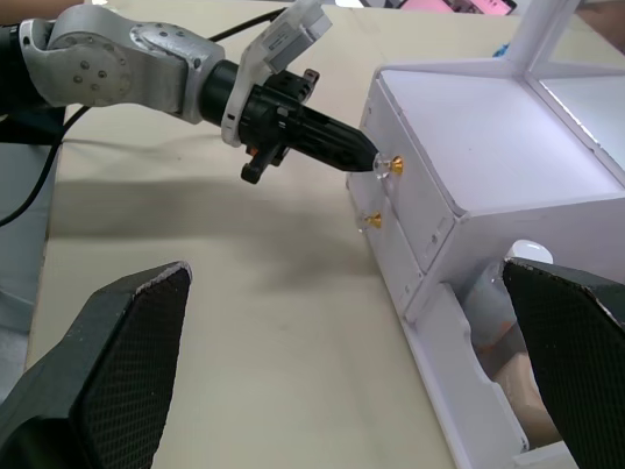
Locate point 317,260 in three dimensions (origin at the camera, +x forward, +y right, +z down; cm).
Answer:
(39.0, 0.4, 2.2)

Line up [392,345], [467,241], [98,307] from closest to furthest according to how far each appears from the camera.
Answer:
[98,307] < [467,241] < [392,345]

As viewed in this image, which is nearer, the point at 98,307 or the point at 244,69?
the point at 98,307

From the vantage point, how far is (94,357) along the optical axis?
0.061 metres

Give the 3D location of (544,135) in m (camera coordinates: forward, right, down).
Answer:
(0.336, 0.170, -0.073)

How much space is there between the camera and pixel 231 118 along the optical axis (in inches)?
12.46

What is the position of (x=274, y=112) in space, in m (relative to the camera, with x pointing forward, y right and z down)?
(0.312, -0.026, -0.083)

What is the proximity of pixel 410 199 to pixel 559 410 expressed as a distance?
0.236 meters

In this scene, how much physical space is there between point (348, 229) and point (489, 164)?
15.0 cm

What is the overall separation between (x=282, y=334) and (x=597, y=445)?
0.920ft

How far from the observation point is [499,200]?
0.271m

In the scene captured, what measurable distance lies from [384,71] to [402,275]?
153mm

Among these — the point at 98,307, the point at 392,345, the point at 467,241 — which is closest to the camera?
the point at 98,307

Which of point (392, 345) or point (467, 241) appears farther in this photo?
point (392, 345)

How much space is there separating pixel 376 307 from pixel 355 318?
0.065ft

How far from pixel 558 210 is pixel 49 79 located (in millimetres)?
334

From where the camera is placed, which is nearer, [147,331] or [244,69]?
[147,331]

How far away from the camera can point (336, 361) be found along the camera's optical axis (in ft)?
1.096

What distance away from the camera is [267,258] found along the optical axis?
382mm

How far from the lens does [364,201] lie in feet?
1.277

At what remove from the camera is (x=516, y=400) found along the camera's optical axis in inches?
9.86

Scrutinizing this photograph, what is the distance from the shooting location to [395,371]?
335 mm

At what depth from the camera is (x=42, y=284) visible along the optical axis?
0.334 metres
